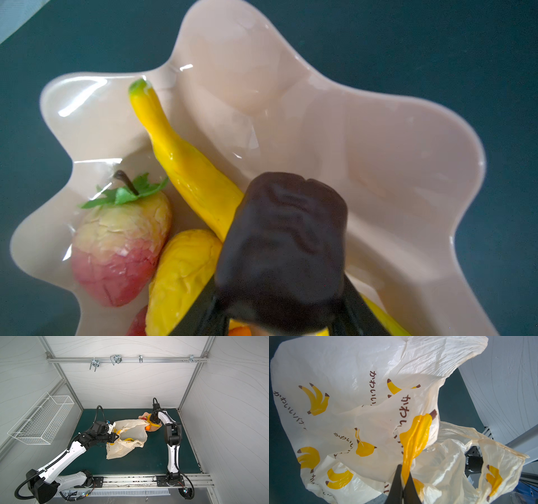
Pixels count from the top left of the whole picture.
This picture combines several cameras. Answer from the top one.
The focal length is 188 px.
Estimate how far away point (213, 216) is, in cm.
11.0
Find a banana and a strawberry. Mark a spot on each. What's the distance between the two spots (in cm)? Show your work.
Banana: pixel (180, 163), depth ≈ 10.8 cm
Strawberry: pixel (116, 247), depth ≈ 10.4 cm
Gap across the image ≈ 5.5 cm
Depth gap = 10.8 - 10.4 = 0.4 cm
Distance = √(gap across the image² + depth gap²) = √(5.5² + 0.4²) = 5.5 cm
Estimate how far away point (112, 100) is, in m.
0.123
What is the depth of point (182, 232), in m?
0.118
